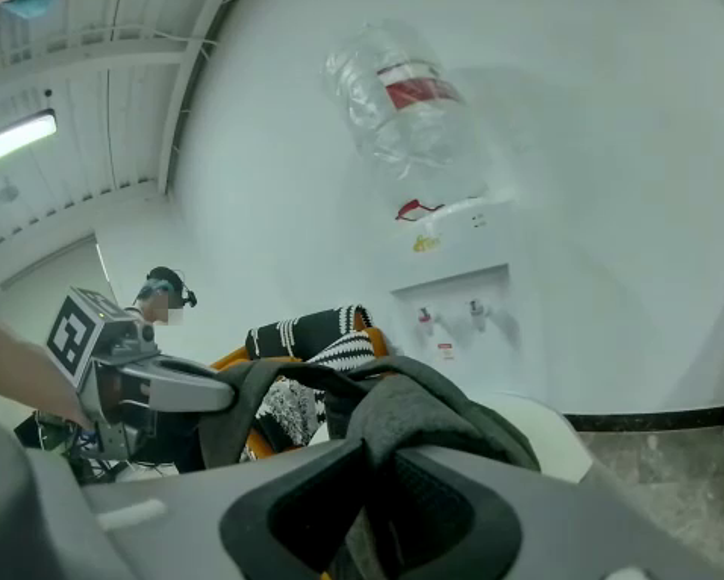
farther item, the spot at pixel (194, 400) vs the spot at pixel (530, 333):
spot at pixel (530, 333)
the spot at pixel (308, 259) camera range (m):
1.171
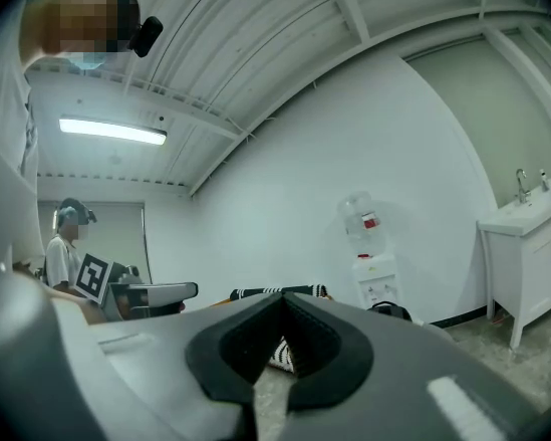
farther item, the spot at pixel (348, 182) vs the spot at pixel (167, 267):
spot at pixel (167, 267)
the spot at pixel (392, 159) camera range (m):
0.998
